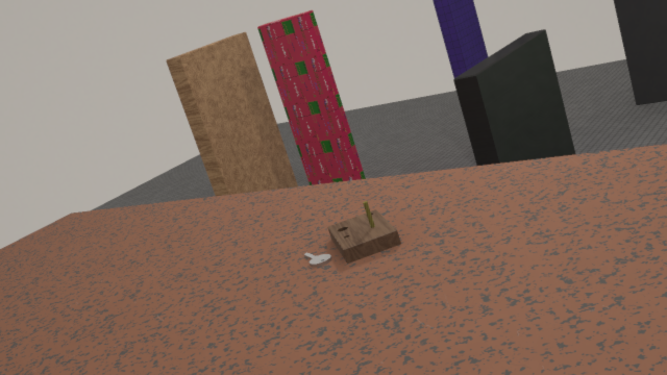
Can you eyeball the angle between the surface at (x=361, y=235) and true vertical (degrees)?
90
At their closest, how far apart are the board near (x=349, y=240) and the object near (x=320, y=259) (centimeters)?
1.1
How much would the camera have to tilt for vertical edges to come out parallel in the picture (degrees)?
14
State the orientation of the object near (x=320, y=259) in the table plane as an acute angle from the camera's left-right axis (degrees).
63
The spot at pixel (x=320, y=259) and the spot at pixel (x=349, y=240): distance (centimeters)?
3.7
